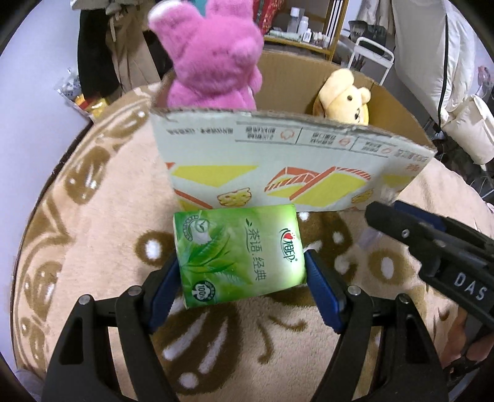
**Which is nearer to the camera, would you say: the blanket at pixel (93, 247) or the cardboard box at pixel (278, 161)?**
the cardboard box

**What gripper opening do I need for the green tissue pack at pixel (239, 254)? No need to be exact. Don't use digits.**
five centimetres

